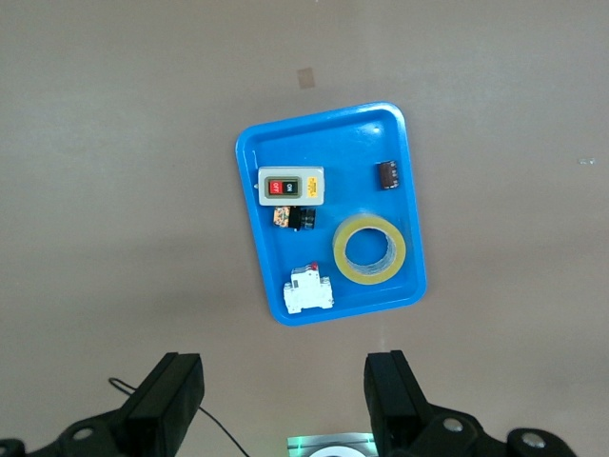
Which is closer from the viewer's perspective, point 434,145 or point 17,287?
point 434,145

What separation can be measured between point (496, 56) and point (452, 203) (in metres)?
0.235

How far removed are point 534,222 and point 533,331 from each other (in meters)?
0.202

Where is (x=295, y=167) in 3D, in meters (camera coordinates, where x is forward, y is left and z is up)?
(0.601, 0.020, 0.107)

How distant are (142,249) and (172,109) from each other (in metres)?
0.240

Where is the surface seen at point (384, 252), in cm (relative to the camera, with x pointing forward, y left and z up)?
(63.0, -13.2, -3.4)

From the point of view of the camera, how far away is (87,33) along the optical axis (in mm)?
560

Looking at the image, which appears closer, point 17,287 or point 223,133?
point 223,133

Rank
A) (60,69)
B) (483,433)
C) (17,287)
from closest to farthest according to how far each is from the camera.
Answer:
(483,433) → (60,69) → (17,287)

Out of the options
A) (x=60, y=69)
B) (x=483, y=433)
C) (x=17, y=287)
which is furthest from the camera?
(x=17, y=287)

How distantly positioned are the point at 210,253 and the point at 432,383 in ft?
1.539

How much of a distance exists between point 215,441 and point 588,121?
863 millimetres

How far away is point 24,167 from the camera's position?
1.968 ft

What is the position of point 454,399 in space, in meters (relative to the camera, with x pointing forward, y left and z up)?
(0.688, -0.276, -0.313)

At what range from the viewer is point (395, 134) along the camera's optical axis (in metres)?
0.573

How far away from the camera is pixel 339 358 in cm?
67.0

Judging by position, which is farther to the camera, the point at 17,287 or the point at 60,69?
the point at 17,287

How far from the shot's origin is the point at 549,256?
0.632 m

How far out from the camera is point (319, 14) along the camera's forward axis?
555 mm

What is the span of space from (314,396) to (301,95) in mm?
533

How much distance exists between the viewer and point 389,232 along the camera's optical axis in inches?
22.60

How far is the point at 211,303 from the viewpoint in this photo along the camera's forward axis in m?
0.648

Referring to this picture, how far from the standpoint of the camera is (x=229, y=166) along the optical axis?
60.0cm
